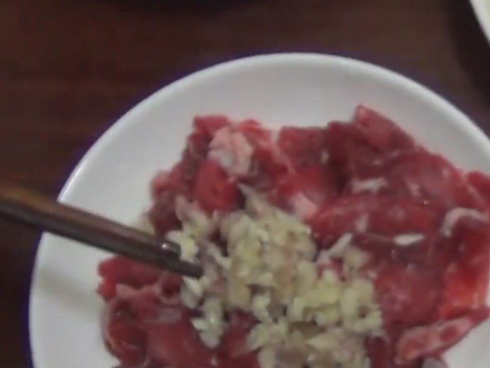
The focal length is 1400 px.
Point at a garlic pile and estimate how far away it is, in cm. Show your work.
Location: (280, 292)
Opposite edges: (178, 211), (367, 360)
Span in the image = sqrt((367 - 178)**2 + (360 - 211)**2) = 241 px
Actual span ~ 8.9 cm
Distance = focal length * actual span / span in the image = 1400 * 8.9 / 241 = 51.7 cm
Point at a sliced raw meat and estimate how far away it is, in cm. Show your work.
Location: (372, 217)
Opposite edges: (309, 220), (438, 214)
Span in the image = sqrt((438 - 309)**2 + (220 - 214)**2) = 129 px
Actual span ~ 4.9 cm
Distance = focal length * actual span / span in the image = 1400 * 4.9 / 129 = 53.2 cm
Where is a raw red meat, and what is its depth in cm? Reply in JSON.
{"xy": [401, 265], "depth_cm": 52.7}
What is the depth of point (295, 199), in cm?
53.4
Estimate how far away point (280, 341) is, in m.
0.518
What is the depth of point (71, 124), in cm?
57.0
